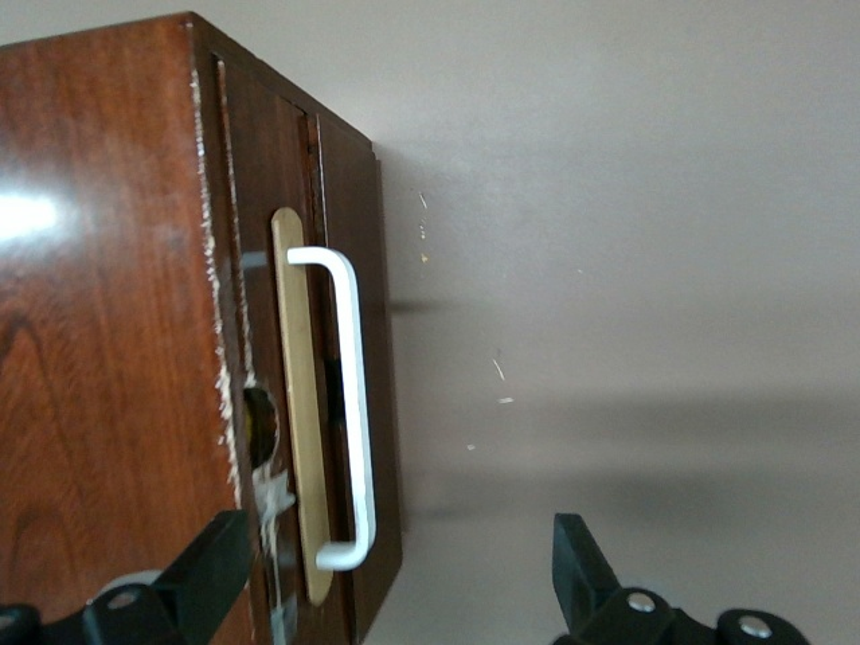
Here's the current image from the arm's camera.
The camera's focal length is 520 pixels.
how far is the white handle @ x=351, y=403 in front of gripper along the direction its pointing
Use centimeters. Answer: 9.3 centimeters
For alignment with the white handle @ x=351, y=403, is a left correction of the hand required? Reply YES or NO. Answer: YES
